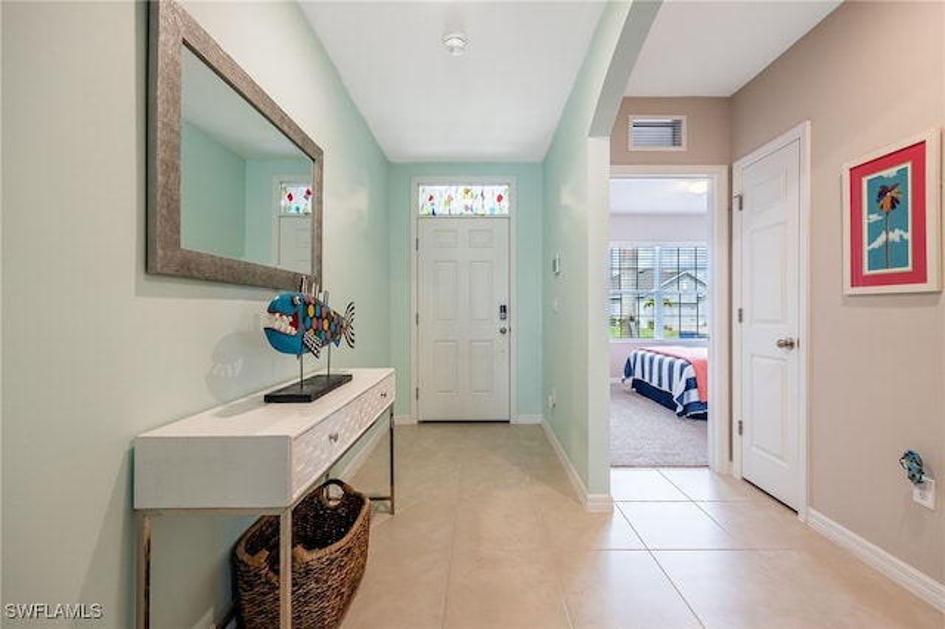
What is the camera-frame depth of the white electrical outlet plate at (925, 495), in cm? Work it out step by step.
Edge pixels: (924, 476), (924, 507)
Actual size across the view ≈ 11.8 cm
Apparent size = 507 - 476 = 31 px
Focal length ≈ 410 px
Depth = focal length × actual size / apparent size = 410 × 11.8 / 31 = 156.1 cm
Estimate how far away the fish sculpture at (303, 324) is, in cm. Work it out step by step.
Edge pixels: (263, 326), (353, 326)
Actual size across the view ≈ 30.9 cm
Apparent size = 353 - 263 = 90 px
Depth = focal length × actual size / apparent size = 410 × 30.9 / 90 = 140.8 cm
